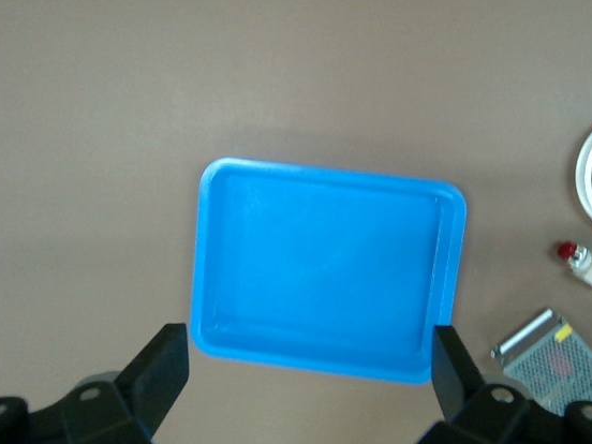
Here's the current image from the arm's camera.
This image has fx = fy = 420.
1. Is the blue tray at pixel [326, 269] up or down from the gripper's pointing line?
down
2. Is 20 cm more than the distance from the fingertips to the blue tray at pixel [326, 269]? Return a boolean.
false
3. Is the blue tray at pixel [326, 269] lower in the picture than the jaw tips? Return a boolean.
false
